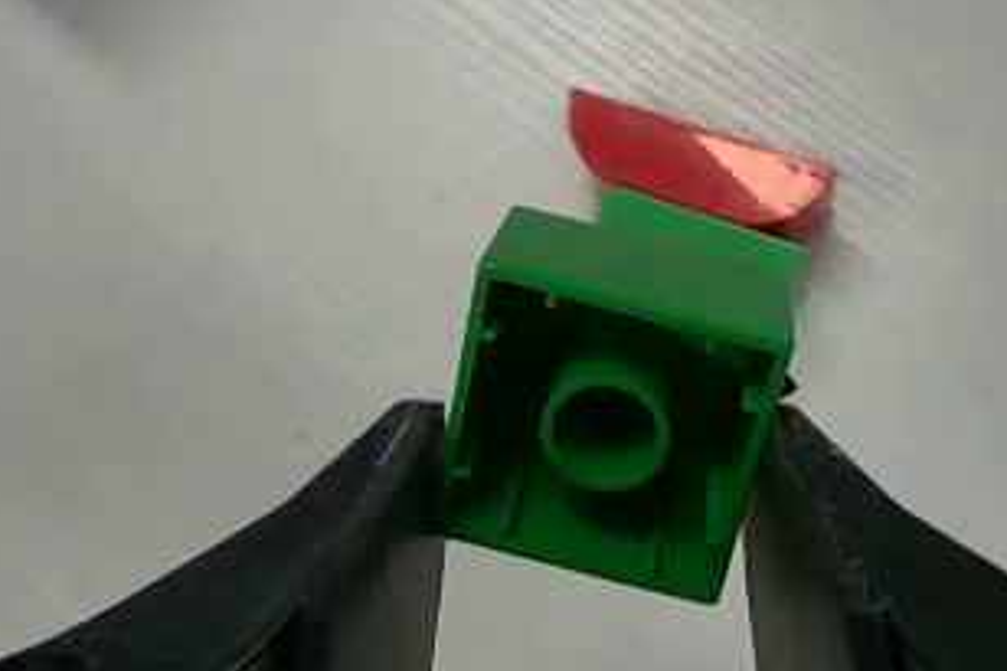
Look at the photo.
> If the items were numbered upward starting from the bottom of the picture, which of the red rounded lego at (x=701, y=165) or the square green lego at (x=609, y=404) gets the larger number?
the red rounded lego
> For which would a laser rangefinder at the camera measure a shorter light flight time: the square green lego at (x=609, y=404) or the red rounded lego at (x=701, y=165)?
the square green lego
